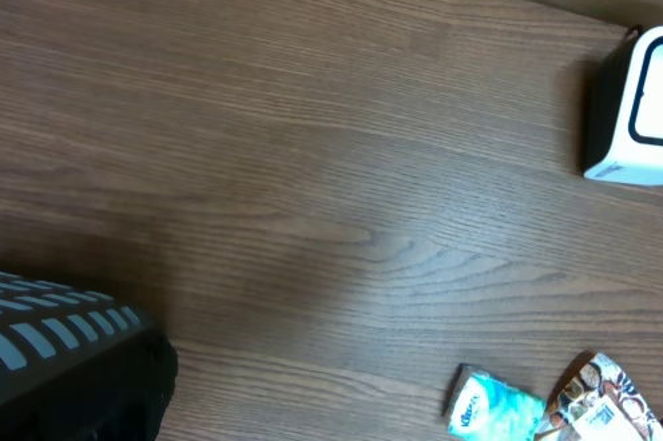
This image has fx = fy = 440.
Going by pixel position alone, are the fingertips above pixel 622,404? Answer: Yes.
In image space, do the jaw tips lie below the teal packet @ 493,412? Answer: No.
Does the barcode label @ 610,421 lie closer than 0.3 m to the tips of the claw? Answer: No.
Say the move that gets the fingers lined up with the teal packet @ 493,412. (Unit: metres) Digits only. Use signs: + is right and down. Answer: [0.081, 0.242]
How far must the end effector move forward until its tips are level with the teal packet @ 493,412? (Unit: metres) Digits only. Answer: 0.175
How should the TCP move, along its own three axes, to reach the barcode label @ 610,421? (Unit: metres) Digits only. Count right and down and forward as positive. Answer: [0.183, 0.259, 0.178]
